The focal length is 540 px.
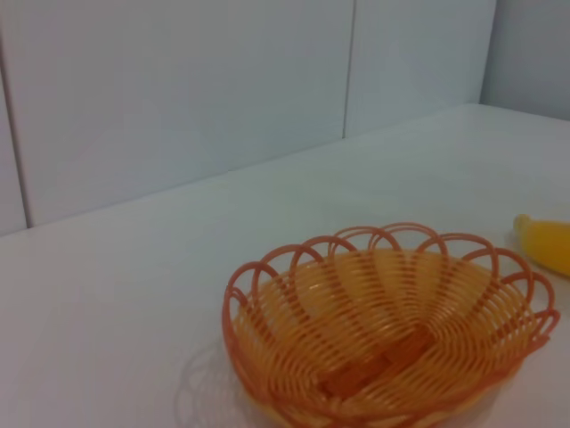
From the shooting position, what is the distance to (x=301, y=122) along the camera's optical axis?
0.597m

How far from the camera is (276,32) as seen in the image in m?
0.527

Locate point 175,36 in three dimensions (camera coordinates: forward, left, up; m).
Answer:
(0.450, 0.085, 0.149)

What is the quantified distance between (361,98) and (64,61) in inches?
14.49

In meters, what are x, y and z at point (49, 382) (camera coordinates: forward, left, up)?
(0.268, 0.112, -0.081)

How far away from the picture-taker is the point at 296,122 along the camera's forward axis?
1.938 ft

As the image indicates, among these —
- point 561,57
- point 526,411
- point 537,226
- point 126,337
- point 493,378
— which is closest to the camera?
point 493,378

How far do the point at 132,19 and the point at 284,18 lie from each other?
0.166 metres

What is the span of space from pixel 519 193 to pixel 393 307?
0.896 feet

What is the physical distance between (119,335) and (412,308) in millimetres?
166

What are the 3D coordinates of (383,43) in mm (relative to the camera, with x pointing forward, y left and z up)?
(653, -124, 207)

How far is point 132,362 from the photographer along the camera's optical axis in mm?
283

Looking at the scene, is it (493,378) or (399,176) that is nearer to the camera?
(493,378)

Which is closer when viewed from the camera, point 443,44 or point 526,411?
point 526,411

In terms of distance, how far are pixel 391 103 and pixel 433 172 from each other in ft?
0.575

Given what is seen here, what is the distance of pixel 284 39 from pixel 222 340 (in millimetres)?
341

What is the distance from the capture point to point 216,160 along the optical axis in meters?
0.529

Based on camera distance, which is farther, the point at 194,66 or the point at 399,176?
the point at 399,176

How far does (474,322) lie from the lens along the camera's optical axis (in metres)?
0.298

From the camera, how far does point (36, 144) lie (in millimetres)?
400

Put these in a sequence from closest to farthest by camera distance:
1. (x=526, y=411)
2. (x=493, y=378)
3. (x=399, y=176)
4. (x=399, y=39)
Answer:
(x=493, y=378) < (x=526, y=411) < (x=399, y=176) < (x=399, y=39)

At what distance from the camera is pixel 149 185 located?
48.3 cm

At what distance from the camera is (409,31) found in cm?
68.3
